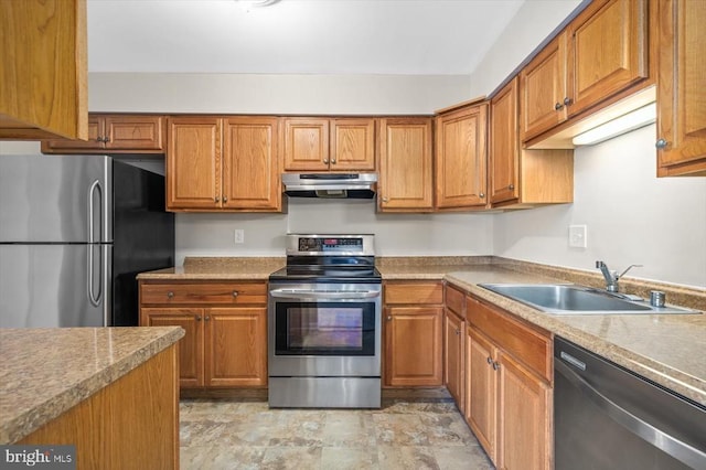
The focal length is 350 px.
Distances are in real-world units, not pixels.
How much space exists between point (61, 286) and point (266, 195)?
1.38m

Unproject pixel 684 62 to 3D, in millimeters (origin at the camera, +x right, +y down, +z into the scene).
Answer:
(900, -469, 959)

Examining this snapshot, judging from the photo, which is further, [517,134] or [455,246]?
[455,246]

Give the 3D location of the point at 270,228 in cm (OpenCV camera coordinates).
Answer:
(-70, -5, 301)

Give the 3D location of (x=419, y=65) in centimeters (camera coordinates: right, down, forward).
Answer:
(50, -128, 267)

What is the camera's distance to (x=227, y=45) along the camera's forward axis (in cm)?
240

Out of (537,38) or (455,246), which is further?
(455,246)

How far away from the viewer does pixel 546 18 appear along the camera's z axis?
1674mm

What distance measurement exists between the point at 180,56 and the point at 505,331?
8.98 feet

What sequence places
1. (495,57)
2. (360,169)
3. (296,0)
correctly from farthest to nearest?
(360,169), (495,57), (296,0)

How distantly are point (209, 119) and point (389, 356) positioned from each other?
2.21 metres

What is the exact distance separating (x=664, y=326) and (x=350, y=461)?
1.52 metres

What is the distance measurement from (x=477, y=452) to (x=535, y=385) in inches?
35.7

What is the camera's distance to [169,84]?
8.92ft

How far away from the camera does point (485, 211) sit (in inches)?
106

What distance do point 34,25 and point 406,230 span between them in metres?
2.65

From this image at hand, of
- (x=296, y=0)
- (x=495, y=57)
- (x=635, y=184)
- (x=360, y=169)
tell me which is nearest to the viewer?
(x=635, y=184)

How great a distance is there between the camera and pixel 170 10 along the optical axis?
6.64ft

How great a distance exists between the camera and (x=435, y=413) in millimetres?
2322

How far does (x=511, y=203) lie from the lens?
6.95ft

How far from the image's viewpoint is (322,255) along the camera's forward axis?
111 inches

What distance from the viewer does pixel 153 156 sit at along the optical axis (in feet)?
9.32

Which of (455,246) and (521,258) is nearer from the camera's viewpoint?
(521,258)
